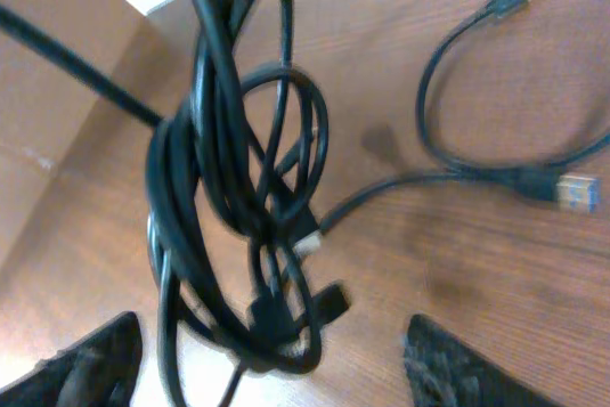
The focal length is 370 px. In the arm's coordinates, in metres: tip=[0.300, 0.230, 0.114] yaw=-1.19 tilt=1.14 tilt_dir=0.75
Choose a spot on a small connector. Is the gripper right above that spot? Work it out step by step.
Small connector: pixel (577, 187)
Going straight down, the gripper lands at: (438, 389)
Error right in the image ≈ 0.085 m
Error up in the image ≈ 0.080 m
Image right, in the arm's axes = (cos(yaw), sin(yaw)) = (cos(-1.19), sin(-1.19)) = (0.372, -0.928)
Image up, in the arm's axes = (-sin(yaw), cos(yaw)) = (0.928, 0.372)
Move = error right × image right + error up × image up = 0.085 × (0.372, -0.928) + 0.080 × (0.928, 0.372) = (0.106, -0.049) m
Target = tip + move = (0.300, 0.230) + (0.106, -0.049) = (0.406, 0.181) m
Distance to move = √(0.106² + (-0.049)²) = 0.117 m
Lined up (within 0.02 m)? 0.117 ≥ 0.02, so no
